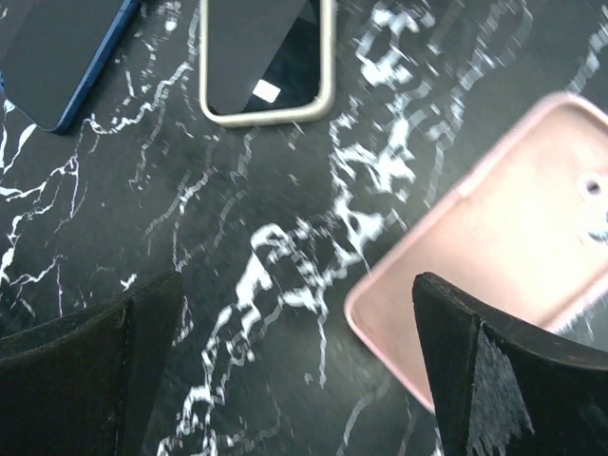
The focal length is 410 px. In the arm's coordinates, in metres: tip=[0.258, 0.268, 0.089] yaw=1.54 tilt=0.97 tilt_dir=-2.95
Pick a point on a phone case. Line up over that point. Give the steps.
Phone case: pixel (522, 237)
Going straight down, the gripper lands at: (344, 273)
Offset right in the image ≈ 0.088 m
Offset up in the image ≈ 0.017 m
Image right, in the arm's axes = (cos(yaw), sin(yaw)) = (cos(1.54), sin(1.54)) = (0.031, 1.000)
Image up, in the arm's axes = (-sin(yaw), cos(yaw)) = (-1.000, 0.031)
Move = offset right × image right + offset up × image up = 0.088 × (0.031, 1.000) + 0.017 × (-1.000, 0.031) = (-0.014, 0.089) m
Target = tip + move = (0.258, 0.268) + (-0.014, 0.089) = (0.244, 0.357) m
Length of the move = √((-0.014)² + 0.089²) = 0.090 m
Lined up already (within 0.02 m)? 0.090 ≥ 0.02, so no
